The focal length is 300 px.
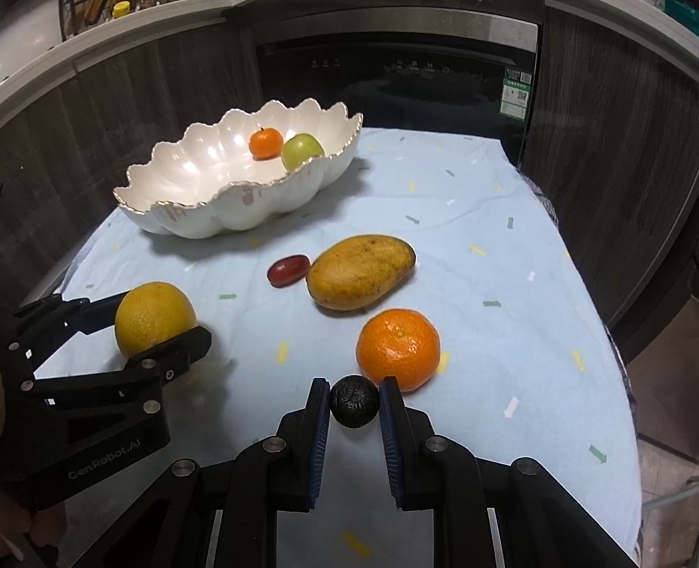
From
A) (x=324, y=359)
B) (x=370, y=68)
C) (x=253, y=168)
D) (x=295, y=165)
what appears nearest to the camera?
(x=324, y=359)

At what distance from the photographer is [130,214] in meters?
0.21

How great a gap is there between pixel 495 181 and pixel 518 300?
17.7 centimetres

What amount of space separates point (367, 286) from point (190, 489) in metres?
0.15

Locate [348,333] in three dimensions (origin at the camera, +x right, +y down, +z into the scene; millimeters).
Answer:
(-1, 31, 188)

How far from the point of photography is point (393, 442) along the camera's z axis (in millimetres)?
76

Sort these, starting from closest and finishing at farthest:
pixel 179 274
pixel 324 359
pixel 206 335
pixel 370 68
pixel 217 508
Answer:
pixel 217 508 → pixel 206 335 → pixel 324 359 → pixel 179 274 → pixel 370 68

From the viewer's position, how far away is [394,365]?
0.14 metres

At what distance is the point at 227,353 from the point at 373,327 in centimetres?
9.8

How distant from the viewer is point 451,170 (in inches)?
12.99

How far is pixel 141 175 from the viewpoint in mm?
295

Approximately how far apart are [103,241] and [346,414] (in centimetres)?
37.9

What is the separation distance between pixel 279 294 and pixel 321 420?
0.452 feet

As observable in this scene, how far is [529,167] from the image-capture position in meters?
0.42

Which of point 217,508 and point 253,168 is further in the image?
point 253,168

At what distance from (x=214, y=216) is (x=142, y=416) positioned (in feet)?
0.56

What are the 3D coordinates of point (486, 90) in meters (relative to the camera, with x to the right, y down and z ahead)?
(0.215, -0.313, 0.378)

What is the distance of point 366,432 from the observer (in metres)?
0.14

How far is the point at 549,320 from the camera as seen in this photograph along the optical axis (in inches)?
6.88

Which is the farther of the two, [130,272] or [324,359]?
[130,272]

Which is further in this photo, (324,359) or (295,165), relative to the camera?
(295,165)

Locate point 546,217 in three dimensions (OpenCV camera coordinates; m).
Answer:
(0.189, -0.067, 0.244)

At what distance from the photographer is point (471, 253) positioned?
22.7cm
